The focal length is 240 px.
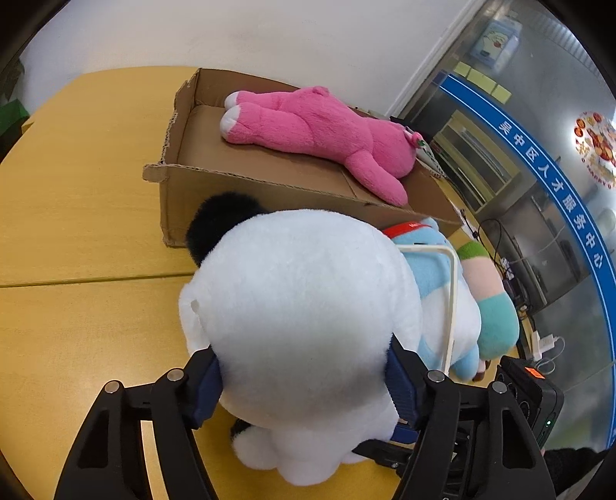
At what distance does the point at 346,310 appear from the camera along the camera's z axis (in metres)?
0.090

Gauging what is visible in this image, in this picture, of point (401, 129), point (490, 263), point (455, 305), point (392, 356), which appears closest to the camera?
point (392, 356)

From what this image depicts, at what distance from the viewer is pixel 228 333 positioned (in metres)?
0.090

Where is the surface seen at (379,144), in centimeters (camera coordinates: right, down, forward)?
(12.6, -20.2, 34.7)

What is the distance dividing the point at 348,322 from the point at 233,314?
0.046 m

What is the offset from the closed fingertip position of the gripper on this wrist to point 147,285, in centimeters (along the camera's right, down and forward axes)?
(-12.3, -1.8, 2.7)

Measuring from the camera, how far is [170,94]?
1.075 feet

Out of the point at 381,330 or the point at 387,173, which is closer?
the point at 381,330

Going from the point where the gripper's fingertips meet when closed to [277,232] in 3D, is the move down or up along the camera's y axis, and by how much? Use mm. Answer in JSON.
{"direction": "up", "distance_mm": 49}

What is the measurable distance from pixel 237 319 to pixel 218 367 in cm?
2.4

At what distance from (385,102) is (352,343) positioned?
1.167m

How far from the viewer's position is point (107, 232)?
15.5 cm

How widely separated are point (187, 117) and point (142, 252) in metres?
0.248

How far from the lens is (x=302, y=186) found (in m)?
0.308

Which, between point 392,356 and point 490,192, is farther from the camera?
point 490,192

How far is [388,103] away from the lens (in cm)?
87.7

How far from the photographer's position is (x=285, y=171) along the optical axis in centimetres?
31.0

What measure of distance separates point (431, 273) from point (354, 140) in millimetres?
236

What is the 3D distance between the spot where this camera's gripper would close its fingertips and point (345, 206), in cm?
10.9

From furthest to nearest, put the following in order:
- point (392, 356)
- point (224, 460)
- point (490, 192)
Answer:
point (490, 192)
point (224, 460)
point (392, 356)

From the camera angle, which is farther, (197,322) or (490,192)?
(490,192)

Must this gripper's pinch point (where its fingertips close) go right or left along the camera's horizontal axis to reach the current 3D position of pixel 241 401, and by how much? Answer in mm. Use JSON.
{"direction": "left", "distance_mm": 28}

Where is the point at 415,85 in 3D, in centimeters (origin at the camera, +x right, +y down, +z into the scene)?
(52.8, -84.7, 79.0)

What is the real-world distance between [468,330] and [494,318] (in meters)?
0.104

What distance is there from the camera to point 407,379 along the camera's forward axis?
72 mm

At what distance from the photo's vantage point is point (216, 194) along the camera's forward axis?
143mm

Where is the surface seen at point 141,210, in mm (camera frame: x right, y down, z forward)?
(-151, -50, 179)
